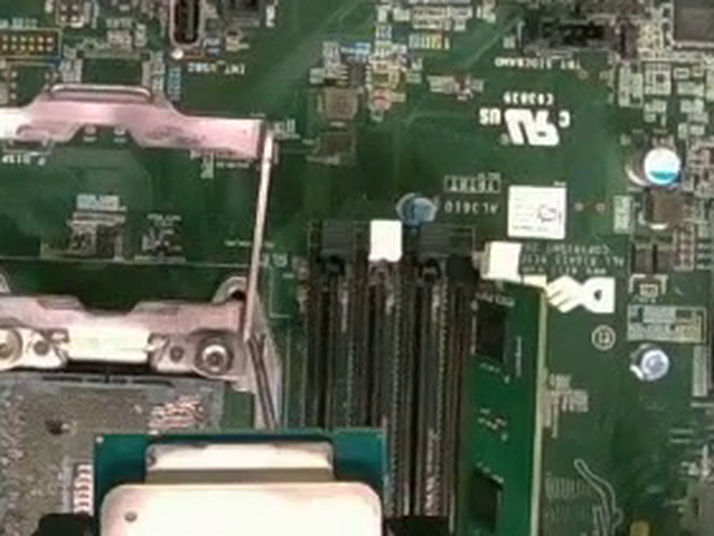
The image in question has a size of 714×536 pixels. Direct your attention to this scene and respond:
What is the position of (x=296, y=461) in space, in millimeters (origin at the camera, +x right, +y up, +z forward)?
(-10, -30, 160)

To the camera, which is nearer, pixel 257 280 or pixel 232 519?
pixel 232 519

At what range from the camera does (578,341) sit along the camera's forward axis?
0.24m

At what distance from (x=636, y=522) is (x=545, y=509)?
0.062 ft

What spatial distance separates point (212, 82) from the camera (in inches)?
8.72

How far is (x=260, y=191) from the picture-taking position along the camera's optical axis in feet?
0.72

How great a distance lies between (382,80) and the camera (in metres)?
0.23

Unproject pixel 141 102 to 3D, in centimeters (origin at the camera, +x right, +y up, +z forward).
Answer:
(-4.7, 3.6, 21.3)

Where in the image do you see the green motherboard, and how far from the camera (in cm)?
(567, 49), 23.4 cm

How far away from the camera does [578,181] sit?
0.24 m

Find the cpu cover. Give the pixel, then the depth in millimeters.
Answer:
[105, 110], 215 millimeters

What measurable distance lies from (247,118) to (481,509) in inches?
3.75

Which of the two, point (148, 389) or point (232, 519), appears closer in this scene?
point (232, 519)

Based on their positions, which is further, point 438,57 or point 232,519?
point 438,57

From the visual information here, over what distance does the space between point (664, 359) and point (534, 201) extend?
0.04 metres

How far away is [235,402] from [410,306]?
0.04 metres

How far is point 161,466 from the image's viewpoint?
155 millimetres

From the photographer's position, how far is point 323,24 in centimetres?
22.5

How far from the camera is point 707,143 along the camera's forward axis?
0.792ft
